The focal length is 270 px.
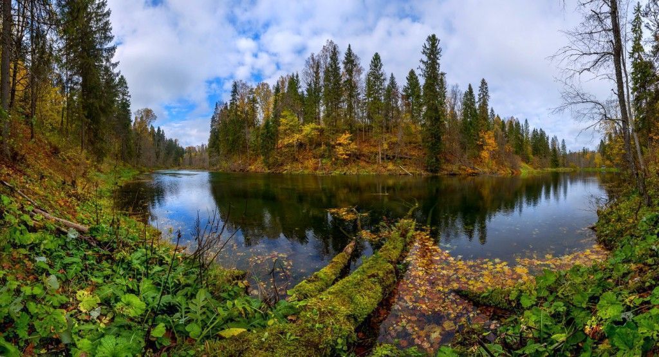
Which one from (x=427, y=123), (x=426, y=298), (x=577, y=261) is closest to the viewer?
(x=426, y=298)

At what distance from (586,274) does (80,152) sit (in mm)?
23337

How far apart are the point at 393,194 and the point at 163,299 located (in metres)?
18.7

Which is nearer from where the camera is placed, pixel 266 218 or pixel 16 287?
pixel 16 287

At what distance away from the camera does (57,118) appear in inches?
862

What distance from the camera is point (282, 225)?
38.4ft

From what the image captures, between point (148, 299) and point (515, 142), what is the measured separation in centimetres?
8416

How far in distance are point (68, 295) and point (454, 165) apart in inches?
1882

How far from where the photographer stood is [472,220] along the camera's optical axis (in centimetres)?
1289

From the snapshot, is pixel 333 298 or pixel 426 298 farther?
pixel 426 298

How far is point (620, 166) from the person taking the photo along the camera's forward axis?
1780 centimetres

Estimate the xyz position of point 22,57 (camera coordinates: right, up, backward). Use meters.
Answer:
(-7.63, 3.00, -6.63)

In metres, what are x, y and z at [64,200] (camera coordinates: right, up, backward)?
(-7.26, -0.61, -7.32)

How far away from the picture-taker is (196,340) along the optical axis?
2828 mm

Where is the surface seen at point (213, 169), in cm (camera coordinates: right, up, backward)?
(-2846, 214, -6581)

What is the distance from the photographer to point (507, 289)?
5059mm

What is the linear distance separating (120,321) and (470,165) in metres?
49.9

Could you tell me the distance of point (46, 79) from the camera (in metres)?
10.6

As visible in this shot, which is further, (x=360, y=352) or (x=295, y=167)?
(x=295, y=167)

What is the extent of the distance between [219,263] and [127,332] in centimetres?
408

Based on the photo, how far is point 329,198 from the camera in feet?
62.7

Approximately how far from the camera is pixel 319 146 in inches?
1880

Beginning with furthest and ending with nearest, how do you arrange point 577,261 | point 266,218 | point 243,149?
point 243,149 → point 266,218 → point 577,261
